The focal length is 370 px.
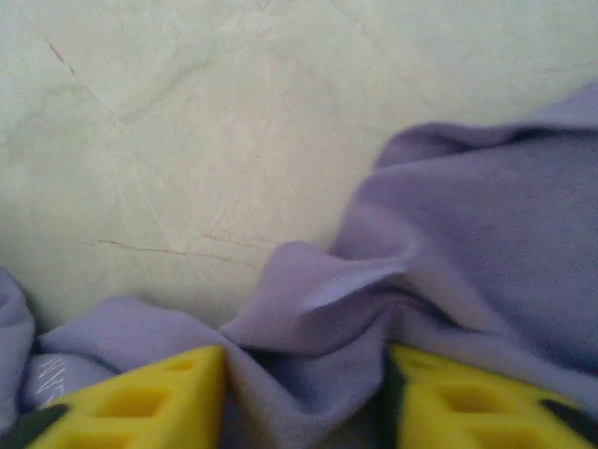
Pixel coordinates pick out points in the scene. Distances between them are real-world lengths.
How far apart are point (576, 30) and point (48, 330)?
0.652 ft

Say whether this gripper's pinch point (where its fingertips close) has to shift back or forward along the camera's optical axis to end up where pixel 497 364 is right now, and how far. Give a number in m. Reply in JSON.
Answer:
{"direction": "back", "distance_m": 0.021}

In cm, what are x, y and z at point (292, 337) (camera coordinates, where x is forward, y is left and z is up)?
(9.0, 0.0, -2.7)

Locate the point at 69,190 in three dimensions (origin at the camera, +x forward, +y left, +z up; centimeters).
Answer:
(14.1, 8.7, 1.4)

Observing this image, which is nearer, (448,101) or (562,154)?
(562,154)

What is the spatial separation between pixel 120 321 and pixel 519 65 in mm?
133

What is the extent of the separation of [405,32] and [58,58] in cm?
12.8

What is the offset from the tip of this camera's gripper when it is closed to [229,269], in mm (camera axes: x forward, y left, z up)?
(26, 23, 21)

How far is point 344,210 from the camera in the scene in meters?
0.105

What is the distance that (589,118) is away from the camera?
0.065 m

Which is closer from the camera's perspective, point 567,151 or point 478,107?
point 567,151

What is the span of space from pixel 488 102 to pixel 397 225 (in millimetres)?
42

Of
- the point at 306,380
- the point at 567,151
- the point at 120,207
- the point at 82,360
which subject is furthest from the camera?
the point at 120,207

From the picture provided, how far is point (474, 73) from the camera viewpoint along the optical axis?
9.3 cm

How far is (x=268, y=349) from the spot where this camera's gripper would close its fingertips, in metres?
0.009

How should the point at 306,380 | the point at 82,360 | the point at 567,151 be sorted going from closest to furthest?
the point at 567,151 < the point at 306,380 < the point at 82,360

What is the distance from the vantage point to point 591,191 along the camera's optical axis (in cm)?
6.2

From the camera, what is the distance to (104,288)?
13.7 cm

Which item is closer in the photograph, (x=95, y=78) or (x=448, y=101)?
(x=448, y=101)

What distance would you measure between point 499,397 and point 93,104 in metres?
0.151

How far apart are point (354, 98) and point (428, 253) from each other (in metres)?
0.052

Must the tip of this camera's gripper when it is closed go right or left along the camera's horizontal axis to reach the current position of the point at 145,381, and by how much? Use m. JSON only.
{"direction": "left", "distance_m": 0.031}

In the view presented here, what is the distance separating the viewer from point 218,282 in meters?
0.120

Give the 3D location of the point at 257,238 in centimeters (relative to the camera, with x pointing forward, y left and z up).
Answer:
(11.5, 1.2, -0.4)

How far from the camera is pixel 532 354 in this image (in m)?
0.071

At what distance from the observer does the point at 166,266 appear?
127 mm

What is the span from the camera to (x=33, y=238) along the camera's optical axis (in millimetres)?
149
